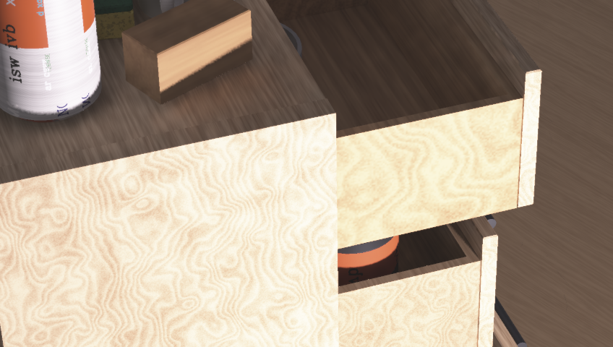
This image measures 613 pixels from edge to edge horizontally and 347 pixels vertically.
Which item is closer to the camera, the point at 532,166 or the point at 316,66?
the point at 532,166

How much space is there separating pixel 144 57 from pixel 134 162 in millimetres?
76

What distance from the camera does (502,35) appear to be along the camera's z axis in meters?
1.418

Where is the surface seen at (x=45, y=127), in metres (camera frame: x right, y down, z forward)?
(-0.171, -0.030, 1.304)

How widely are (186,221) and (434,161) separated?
0.629ft

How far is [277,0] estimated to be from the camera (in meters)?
1.639

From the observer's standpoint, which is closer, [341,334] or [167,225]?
[167,225]

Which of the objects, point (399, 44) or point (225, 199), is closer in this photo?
point (225, 199)

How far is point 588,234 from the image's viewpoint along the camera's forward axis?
3384 millimetres

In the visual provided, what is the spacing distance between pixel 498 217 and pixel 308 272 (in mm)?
2067

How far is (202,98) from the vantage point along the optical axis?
132.7cm

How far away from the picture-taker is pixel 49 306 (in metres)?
1.325

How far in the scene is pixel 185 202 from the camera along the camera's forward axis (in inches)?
51.66

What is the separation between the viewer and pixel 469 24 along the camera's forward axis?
1.468 meters

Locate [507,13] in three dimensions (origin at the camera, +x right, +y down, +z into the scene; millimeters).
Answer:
(398, -317, 3942)

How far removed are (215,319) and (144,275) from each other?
7.0cm

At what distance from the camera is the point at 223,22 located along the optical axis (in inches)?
52.23

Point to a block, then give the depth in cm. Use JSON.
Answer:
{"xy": [186, 47], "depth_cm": 131.3}
